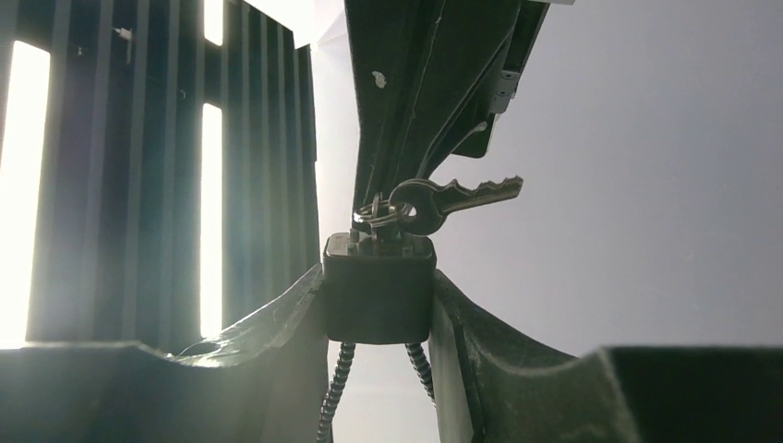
The black padlock at pixel (379, 272) has a width of 3.3 centimetres.
Measured from the camera, the black padlock at pixel (379, 272) is 11.6 centimetres away.
The black padlock at pixel (379, 272) and the key at pixel (422, 200) sit about 2.4 centimetres from each other.
The image puts the key at pixel (422, 200) at a depth of 11.1 centimetres.
